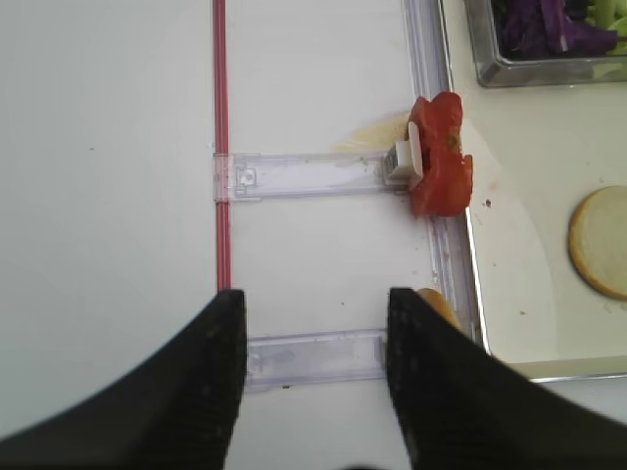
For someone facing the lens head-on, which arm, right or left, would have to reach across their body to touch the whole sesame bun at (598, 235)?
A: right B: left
A

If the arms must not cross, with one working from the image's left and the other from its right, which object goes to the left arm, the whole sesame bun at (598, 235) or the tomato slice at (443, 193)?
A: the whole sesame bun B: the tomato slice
B

